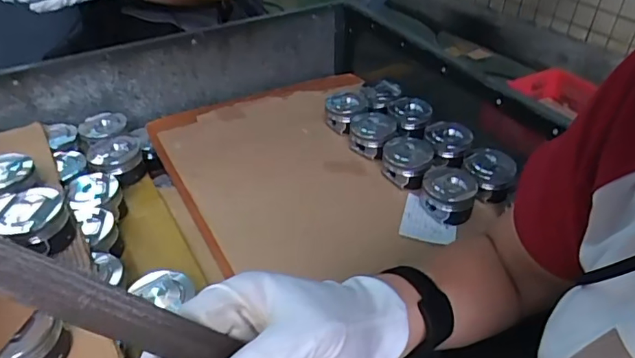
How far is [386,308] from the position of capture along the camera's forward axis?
0.925 ft

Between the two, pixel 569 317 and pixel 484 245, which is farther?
pixel 484 245

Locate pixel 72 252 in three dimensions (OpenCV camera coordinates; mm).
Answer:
(-308, 92, 631)

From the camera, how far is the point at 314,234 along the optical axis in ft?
2.483

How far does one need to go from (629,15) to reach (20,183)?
8.080 feet

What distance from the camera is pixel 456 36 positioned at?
2.371m

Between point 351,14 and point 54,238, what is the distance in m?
0.749

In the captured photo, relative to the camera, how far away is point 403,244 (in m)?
0.745

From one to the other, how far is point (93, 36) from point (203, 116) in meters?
0.436

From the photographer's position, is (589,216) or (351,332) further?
(589,216)

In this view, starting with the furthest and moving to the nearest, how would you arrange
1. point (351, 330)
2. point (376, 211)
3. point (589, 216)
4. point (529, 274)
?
point (376, 211) > point (529, 274) > point (589, 216) > point (351, 330)

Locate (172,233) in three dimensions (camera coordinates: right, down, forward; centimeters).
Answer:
(-21.6, 8.2, 74.7)

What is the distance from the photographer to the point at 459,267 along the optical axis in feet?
1.239

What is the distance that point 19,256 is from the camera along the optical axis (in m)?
0.173

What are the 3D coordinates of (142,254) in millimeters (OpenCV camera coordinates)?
(-249, 107, 713)

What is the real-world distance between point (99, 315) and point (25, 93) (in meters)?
0.830

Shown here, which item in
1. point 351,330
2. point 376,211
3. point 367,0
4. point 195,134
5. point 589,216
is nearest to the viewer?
point 351,330

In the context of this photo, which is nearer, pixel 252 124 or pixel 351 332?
pixel 351 332

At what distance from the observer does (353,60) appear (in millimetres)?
1159

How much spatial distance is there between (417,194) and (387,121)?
0.536ft

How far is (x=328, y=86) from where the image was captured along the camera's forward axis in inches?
44.12

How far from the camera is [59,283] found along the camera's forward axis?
183 mm

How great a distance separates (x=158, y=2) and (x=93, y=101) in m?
0.244
